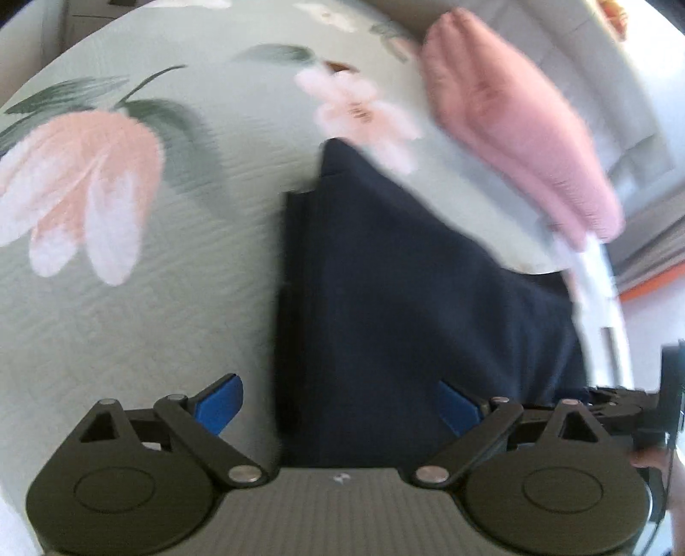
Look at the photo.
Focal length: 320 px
Operator: How far does the surface at x=286, y=150 lie from the point of view of this shot?
A) 26.7 centimetres B) 14.8 centimetres
Robot: A) 26.7 centimetres
Operator: Checking: how far is the surface at x=196, y=385 from my camera right now?
A) 7.9 centimetres B) 17.0 centimetres C) 3.6 centimetres
Robot: B) 17.0 centimetres
Operator: Which lies at a shorter distance from the camera: the surface at x=181, y=252 or the surface at x=501, y=161?
A) the surface at x=181, y=252 B) the surface at x=501, y=161
Robot: A) the surface at x=181, y=252
